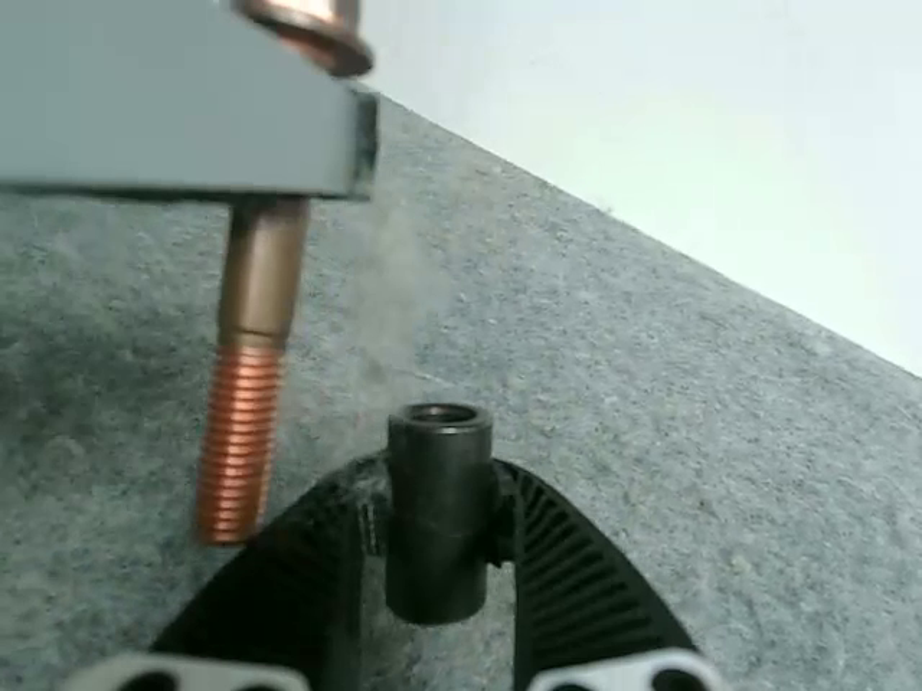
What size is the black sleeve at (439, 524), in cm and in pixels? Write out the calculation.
Real size ~ 3.9 cm
Edge pixels: (437, 624), (443, 404)
Size in the image = sqrt((443 - 437)**2 + (624 - 404)**2) = 220 px
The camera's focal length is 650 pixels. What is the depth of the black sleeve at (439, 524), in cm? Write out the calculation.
Depth = focal length * real size / size in the image = 650 * 3.9 / 220 = 11.5 cm
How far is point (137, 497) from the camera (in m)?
0.187
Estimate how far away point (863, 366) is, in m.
0.373
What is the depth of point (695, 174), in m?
0.410
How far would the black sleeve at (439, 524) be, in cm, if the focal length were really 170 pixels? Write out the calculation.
Depth = focal length * real size / size in the image = 170 * 3.9 / 220 = 3.0 cm
